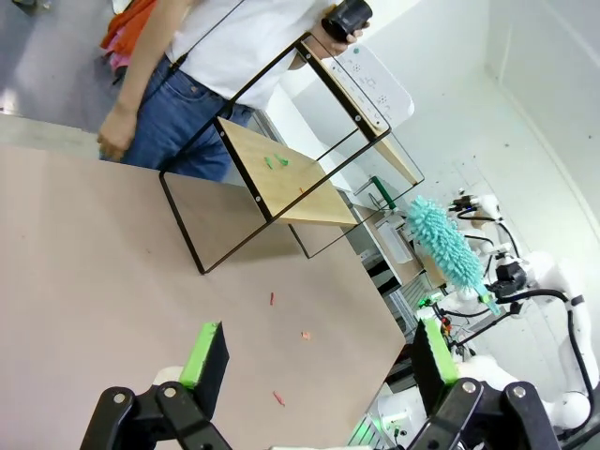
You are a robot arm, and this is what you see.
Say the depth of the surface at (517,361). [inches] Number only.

103.2

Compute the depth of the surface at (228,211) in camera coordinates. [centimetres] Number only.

73.5

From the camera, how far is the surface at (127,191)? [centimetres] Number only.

50.6

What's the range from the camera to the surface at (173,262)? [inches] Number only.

20.0

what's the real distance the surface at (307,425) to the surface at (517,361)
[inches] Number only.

118.3

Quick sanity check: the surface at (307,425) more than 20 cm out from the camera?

yes

